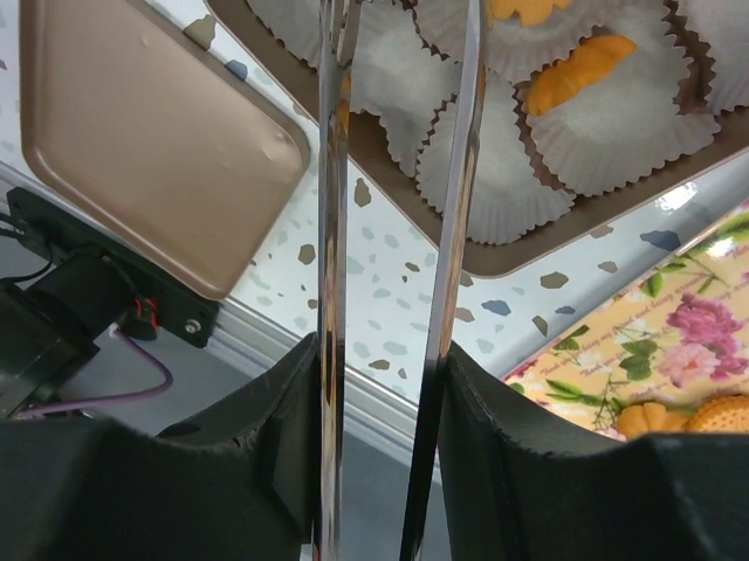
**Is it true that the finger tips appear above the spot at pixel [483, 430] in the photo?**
Yes.

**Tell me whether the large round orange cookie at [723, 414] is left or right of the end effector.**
That's right.

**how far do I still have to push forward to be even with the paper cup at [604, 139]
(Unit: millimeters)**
90 mm or so.

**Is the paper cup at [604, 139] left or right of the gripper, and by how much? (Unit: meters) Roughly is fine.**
That's 0.09 m right.

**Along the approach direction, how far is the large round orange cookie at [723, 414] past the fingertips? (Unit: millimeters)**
Close to 33 mm.

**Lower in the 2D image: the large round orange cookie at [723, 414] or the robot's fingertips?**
In the 2D image, the large round orange cookie at [723, 414] appears lower than the robot's fingertips.

